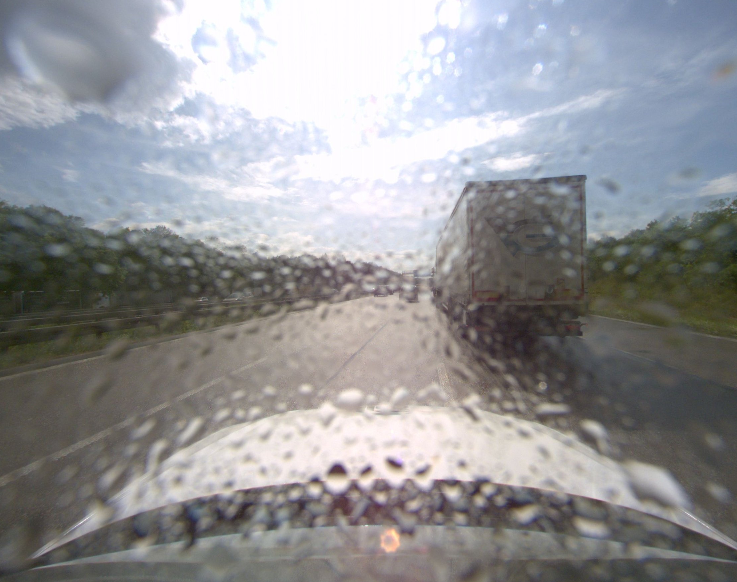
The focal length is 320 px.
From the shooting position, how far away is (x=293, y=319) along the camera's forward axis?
15480 millimetres

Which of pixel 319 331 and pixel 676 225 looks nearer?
pixel 319 331

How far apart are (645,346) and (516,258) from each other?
3.79 m

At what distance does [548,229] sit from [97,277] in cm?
4593

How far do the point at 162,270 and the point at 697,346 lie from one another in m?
66.2

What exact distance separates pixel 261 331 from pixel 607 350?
32.6 ft

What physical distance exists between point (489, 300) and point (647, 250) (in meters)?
24.4

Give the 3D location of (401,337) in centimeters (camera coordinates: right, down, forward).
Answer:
(96, 133, 932)

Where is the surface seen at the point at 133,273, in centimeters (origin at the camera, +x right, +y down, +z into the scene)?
(-3430, -263, 4840)

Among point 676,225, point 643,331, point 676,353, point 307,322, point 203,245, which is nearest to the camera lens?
point 676,353

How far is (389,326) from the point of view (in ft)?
38.7

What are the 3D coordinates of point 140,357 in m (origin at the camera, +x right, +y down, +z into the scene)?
(-5.13, 1.48, 7.48)

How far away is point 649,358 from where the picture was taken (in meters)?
6.14

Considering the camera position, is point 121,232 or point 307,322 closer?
point 307,322

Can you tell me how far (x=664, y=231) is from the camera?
2220cm

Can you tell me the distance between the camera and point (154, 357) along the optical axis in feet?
23.8

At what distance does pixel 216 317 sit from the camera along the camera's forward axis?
14.4m

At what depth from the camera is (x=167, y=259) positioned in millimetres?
53760

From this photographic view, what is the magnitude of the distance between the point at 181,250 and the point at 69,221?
17245 mm

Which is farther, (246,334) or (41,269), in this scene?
(41,269)

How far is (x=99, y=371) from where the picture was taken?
6240 mm

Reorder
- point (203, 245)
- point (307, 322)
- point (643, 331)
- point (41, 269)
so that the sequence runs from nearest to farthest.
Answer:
point (643, 331) → point (307, 322) → point (41, 269) → point (203, 245)

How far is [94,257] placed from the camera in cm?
3701
